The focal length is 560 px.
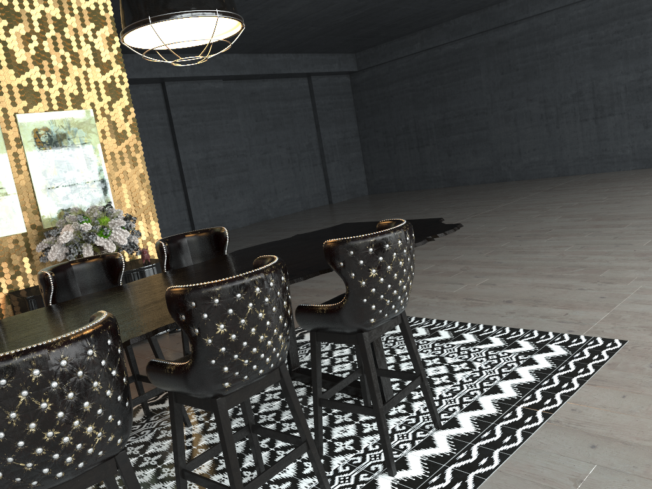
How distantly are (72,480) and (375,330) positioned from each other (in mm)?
1361

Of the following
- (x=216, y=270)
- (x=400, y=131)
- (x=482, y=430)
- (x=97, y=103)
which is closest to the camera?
(x=482, y=430)

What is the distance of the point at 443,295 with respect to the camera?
5.26m

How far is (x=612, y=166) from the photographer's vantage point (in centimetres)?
1276

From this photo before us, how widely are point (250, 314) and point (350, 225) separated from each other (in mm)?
2231

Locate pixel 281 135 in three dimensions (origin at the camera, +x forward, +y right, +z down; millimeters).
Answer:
(15999, -1272, -2914)

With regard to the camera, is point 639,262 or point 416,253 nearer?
point 639,262

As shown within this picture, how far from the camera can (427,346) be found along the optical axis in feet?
13.2

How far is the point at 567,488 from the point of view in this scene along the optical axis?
2241 millimetres

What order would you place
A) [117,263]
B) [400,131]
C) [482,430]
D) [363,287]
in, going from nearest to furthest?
[363,287]
[482,430]
[117,263]
[400,131]

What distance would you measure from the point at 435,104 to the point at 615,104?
4713 mm

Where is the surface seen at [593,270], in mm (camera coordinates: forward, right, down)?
(5219, 2469, 291)

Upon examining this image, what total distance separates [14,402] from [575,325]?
3.58 metres

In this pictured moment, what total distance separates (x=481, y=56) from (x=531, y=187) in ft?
13.3

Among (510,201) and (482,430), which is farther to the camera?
(510,201)

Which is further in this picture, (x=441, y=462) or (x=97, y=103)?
(x=97, y=103)

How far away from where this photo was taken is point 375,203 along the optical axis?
49.2 feet

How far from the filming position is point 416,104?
16.1 m

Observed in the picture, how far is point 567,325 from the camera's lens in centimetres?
397

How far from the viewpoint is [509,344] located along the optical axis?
3797 mm

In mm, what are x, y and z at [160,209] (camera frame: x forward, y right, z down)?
(13465, -3940, -691)

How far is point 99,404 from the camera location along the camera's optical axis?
1589mm

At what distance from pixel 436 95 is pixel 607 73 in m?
4.50
